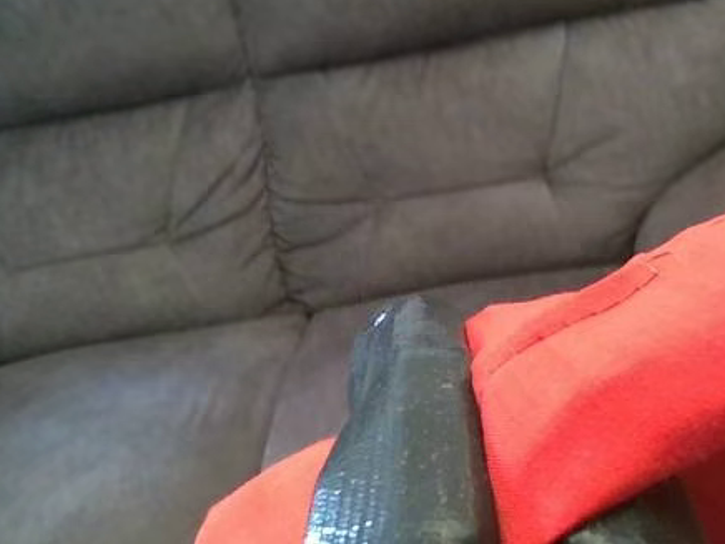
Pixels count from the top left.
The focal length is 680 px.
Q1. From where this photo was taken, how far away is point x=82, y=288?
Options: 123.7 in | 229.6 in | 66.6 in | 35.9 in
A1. 35.9 in

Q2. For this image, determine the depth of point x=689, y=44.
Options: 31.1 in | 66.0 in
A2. 31.1 in

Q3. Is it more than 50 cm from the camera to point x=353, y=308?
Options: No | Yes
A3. Yes

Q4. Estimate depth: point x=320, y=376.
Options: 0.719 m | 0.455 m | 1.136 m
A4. 0.719 m

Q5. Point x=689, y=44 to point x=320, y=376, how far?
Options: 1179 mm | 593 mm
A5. 593 mm

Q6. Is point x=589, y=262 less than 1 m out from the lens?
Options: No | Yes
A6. Yes

